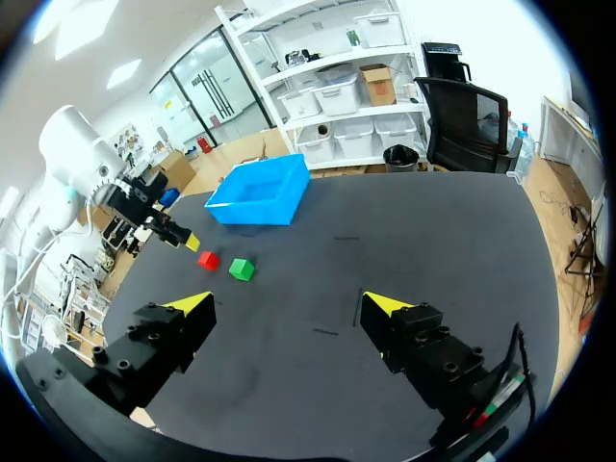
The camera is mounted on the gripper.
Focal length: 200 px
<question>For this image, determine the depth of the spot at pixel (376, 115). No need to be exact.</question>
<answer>approx. 135 cm</answer>
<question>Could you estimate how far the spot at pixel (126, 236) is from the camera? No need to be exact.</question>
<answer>approx. 234 cm</answer>
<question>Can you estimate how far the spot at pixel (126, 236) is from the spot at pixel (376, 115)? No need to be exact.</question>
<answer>approx. 357 cm</answer>
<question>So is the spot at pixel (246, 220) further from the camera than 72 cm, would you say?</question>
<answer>no</answer>
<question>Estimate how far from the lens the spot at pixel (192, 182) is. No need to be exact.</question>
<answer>approx. 289 cm</answer>
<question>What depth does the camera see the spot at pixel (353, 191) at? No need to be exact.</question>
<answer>approx. 41 cm</answer>
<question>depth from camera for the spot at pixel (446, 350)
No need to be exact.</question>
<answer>approx. 5 cm</answer>
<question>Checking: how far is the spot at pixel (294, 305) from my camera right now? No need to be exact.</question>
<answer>approx. 29 cm</answer>
